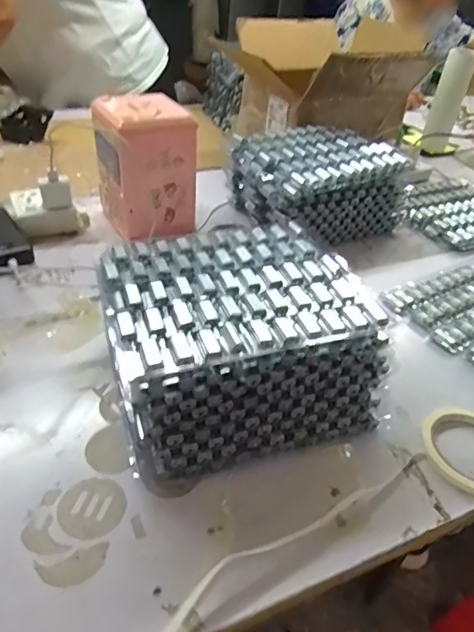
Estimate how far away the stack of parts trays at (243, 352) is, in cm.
49.3
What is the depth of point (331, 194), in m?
0.745
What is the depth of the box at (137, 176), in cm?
73.2
